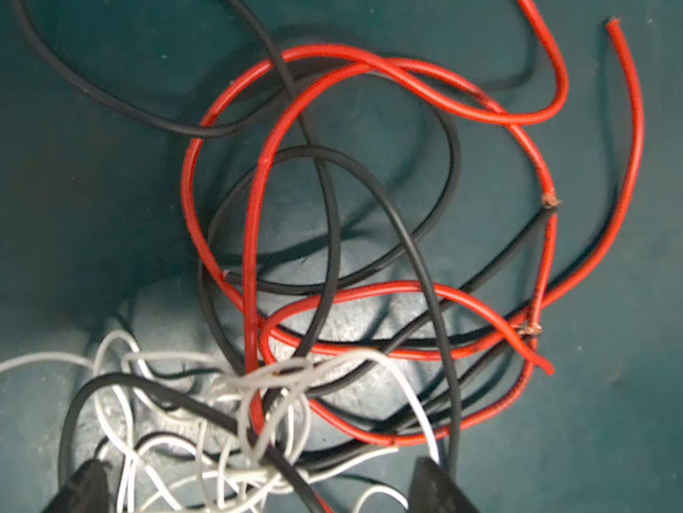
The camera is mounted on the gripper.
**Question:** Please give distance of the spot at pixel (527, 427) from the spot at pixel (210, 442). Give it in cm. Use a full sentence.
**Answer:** The actual distance between the spot at pixel (527, 427) and the spot at pixel (210, 442) is close to 11.7 cm.

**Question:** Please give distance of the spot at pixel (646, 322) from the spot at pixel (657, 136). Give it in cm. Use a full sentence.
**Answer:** The actual distance between the spot at pixel (646, 322) and the spot at pixel (657, 136) is close to 6.5 cm.

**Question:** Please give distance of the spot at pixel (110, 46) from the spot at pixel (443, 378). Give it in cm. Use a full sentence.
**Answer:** The actual distance between the spot at pixel (110, 46) and the spot at pixel (443, 378) is close to 14.8 cm.

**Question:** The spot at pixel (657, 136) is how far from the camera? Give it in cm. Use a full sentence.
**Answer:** Looking through the camera, the spot at pixel (657, 136) is about 19.5 cm away.

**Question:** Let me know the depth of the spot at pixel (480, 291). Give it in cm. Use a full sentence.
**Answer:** The spot at pixel (480, 291) is at a depth of 18.1 cm.

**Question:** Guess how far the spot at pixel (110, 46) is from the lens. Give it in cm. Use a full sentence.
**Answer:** The camera is separated from the spot at pixel (110, 46) by 12.4 cm.

